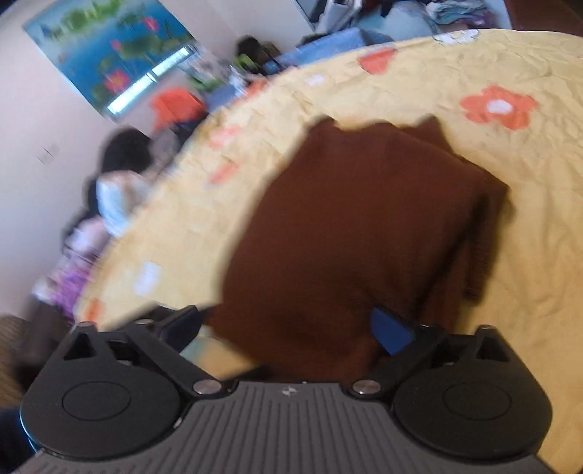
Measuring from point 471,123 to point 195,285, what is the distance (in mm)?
381

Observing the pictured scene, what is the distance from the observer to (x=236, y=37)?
2350 mm

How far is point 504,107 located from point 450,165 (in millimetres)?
154

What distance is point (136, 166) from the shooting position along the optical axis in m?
0.881

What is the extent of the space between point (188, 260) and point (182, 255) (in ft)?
0.090

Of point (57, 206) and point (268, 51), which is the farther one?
point (268, 51)

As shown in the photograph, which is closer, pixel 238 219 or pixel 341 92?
pixel 238 219

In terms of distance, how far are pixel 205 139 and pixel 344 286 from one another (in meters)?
0.658

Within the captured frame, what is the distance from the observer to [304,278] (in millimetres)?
188

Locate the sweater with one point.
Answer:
(364, 226)

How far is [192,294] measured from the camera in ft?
1.055

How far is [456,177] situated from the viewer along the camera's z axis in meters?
0.167

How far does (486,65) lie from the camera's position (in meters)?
0.258

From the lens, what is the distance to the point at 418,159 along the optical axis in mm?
199

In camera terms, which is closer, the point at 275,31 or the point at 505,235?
the point at 505,235

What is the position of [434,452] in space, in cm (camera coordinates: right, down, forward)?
(2.8, 3.9, 3.5)

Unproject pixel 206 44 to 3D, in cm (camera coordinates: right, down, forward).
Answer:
(-83.6, -205.1, 213.9)

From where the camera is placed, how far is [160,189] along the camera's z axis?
0.685 m
